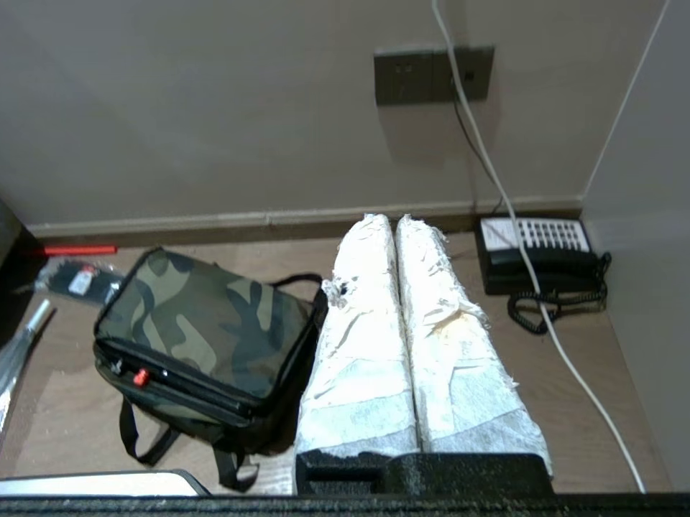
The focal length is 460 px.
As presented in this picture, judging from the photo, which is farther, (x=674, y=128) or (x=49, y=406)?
(x=49, y=406)

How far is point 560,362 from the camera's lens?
80.8cm

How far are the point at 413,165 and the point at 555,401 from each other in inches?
19.19

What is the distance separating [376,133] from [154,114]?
0.381m

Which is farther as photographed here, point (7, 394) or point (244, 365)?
point (7, 394)

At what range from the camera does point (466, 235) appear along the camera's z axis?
990 mm

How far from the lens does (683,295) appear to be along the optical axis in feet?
2.075

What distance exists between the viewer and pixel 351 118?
2.591 feet

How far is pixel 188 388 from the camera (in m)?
0.679

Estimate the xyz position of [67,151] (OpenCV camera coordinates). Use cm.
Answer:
(-51.4, -19.7, 85.1)

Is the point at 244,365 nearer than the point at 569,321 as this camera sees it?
Yes

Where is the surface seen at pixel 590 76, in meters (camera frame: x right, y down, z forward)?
(0.390, -0.290, 0.721)

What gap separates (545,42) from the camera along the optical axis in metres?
0.679

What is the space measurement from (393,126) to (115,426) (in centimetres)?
72.2

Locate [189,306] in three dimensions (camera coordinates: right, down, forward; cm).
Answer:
(-24.6, 7.6, 72.8)

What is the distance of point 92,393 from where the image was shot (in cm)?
85.5

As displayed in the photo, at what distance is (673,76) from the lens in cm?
63.0

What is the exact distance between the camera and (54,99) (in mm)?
763

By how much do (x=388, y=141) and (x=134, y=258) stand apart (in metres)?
0.618

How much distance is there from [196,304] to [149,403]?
0.542 ft

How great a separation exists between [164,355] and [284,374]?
0.598 ft
